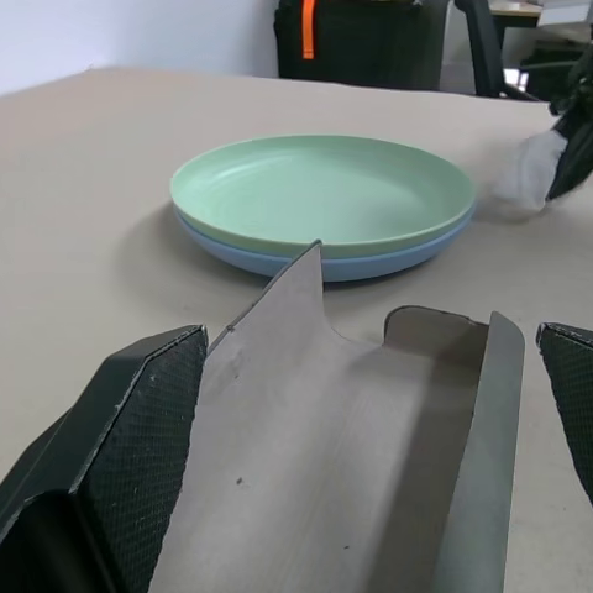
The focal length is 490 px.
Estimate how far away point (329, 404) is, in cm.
19.8
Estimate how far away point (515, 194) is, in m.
0.322
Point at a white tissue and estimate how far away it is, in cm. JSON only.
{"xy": [524, 182], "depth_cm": 31.8}
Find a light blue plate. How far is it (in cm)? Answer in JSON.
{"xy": [349, 268], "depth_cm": 25.1}
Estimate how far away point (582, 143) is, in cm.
30.5
